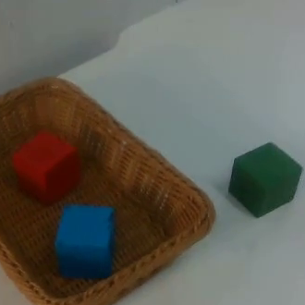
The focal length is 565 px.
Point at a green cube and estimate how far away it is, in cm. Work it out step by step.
Pixel: (265, 178)
Endpoints: (240, 204), (286, 153)
Apparent size = sqrt((286 - 240)**2 + (204 - 153)**2) = 69 px
Physical size ~ 7.0 cm
Distance from the camera = focal length * physical size / apparent size = 565 * 7.0 / 69 = 57.3 cm
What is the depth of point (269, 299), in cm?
53.8
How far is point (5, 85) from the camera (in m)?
0.770
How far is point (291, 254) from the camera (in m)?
0.571
